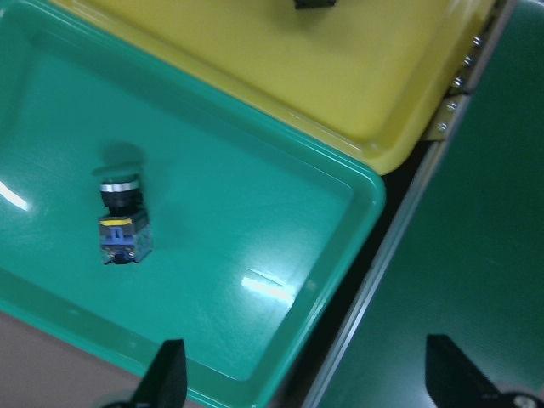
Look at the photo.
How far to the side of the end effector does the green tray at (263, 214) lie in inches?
0.8 in left
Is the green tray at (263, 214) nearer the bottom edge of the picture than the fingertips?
no
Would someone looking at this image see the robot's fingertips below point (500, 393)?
no
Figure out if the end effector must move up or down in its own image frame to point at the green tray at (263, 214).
up
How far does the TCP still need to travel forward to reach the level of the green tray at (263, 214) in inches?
7.3 in
